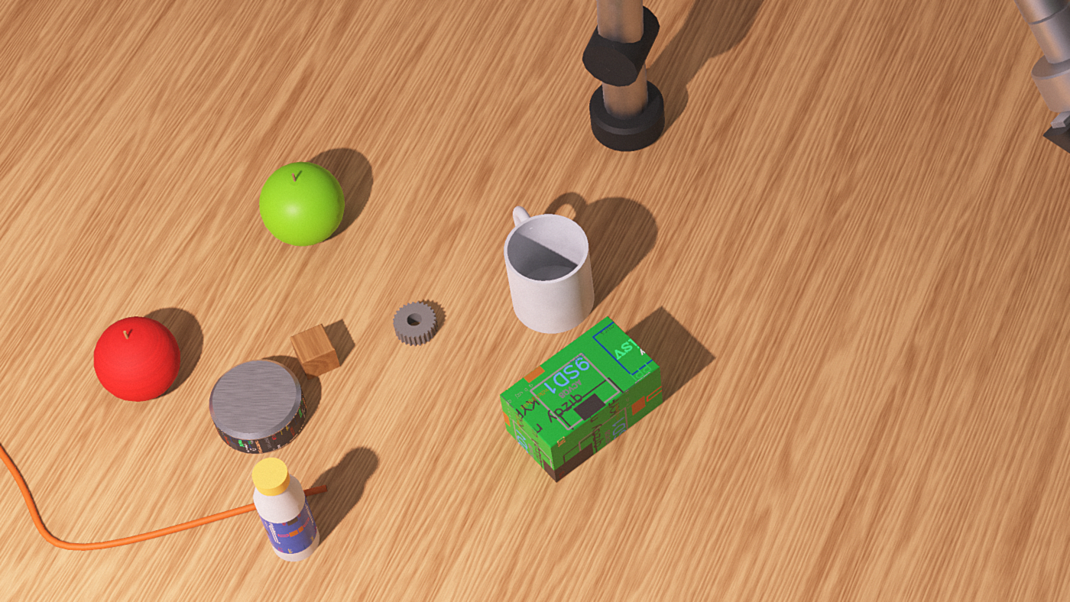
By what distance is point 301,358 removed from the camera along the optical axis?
6.487 feet

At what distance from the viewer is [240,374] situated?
197.0 cm

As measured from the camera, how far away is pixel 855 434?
6.296 feet

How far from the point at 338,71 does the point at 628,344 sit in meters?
0.49

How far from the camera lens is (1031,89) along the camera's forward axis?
6.938 ft

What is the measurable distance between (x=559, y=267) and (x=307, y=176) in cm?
25.4

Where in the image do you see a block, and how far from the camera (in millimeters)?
(315, 351), 1980 millimeters

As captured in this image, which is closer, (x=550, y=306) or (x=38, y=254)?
(x=550, y=306)

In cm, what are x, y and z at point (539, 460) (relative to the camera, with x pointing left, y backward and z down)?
(-0.4, -191.8, 14.2)

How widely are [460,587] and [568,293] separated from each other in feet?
0.94

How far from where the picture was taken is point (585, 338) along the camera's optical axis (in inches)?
75.75

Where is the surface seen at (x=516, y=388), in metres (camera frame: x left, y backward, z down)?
(0.017, -1.901, 0.077)

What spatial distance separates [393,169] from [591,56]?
0.24 m

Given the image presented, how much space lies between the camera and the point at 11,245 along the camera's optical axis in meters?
2.12

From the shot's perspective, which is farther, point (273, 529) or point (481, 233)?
point (481, 233)

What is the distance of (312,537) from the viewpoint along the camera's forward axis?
188.6 cm

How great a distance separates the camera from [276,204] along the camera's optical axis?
6.675 feet

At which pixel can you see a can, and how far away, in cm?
(257, 406), 194.9 cm
